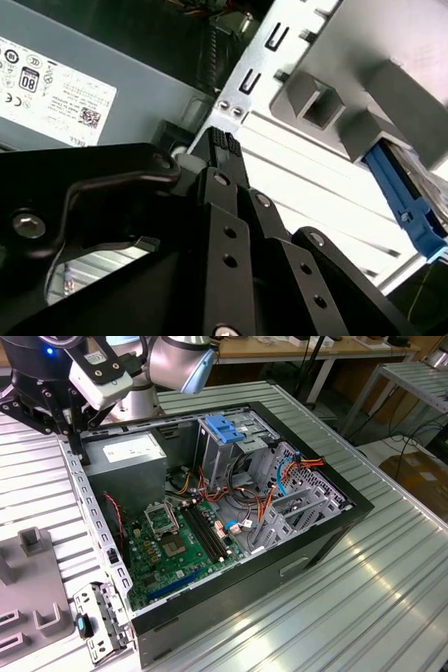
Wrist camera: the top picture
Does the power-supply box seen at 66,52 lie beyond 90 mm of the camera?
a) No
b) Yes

b

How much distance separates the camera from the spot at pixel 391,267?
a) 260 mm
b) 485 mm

b

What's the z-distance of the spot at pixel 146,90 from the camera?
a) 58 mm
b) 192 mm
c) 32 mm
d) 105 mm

b

